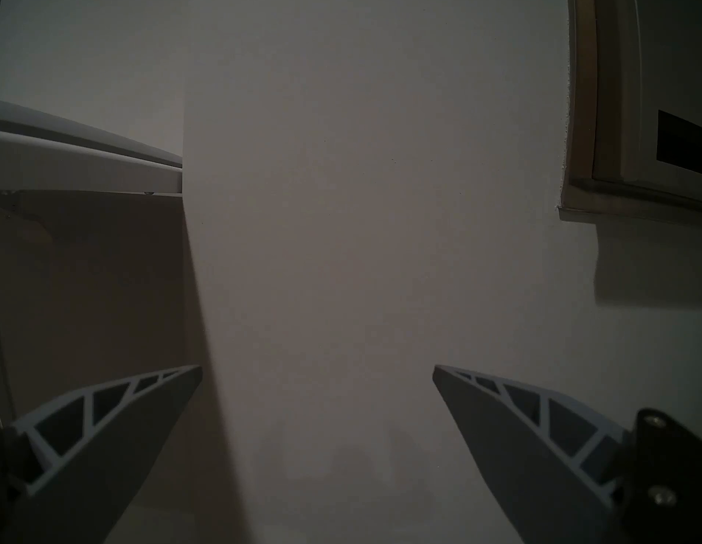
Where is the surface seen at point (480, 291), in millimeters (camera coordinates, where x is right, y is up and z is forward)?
(101, -15, 281)

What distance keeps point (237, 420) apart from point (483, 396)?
0.789ft

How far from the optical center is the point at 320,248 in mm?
258

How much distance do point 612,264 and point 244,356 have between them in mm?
311

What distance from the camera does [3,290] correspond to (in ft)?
1.19

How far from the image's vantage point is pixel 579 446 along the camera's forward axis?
0.07 meters

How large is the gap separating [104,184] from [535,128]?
0.28 metres

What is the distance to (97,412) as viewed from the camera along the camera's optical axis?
7.4 cm

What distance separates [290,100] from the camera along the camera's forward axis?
235mm

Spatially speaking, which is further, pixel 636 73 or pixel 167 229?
pixel 167 229

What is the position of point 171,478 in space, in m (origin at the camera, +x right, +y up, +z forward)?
(-0.311, -0.368, 0.569)

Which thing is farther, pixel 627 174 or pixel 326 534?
pixel 326 534

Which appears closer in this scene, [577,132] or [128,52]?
[577,132]

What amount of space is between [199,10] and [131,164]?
0.436ft

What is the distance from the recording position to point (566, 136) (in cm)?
26.4

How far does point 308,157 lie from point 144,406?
20.1 cm

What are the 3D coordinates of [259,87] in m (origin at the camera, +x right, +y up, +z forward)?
(-0.060, 0.125, 0.231)

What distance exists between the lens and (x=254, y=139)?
0.778 feet

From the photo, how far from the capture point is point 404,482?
1.006 ft

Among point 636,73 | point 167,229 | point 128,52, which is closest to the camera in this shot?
point 636,73

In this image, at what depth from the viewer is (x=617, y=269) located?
0.29 metres

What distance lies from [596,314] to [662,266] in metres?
0.08

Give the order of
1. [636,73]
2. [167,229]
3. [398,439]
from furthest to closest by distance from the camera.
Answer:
[167,229], [398,439], [636,73]
